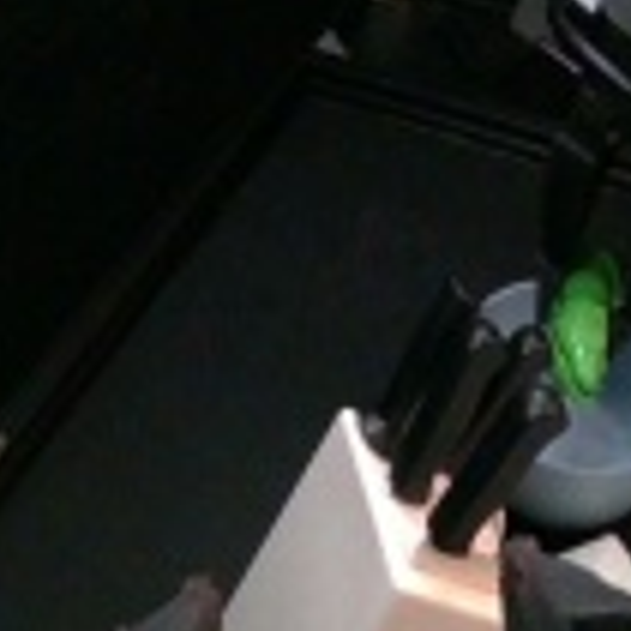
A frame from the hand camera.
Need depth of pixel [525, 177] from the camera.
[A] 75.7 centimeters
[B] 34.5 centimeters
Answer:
[A] 75.7 centimeters
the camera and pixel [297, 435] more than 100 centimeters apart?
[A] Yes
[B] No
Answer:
[B] No
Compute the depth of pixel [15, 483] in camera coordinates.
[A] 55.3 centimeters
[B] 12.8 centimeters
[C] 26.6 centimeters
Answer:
[A] 55.3 centimeters
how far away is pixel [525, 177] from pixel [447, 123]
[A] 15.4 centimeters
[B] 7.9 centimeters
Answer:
[B] 7.9 centimeters
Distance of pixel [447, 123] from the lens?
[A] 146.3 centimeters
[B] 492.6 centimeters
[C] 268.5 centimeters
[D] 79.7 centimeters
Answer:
[D] 79.7 centimeters
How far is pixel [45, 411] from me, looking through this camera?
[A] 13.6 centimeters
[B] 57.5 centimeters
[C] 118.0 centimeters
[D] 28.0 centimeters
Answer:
[B] 57.5 centimeters
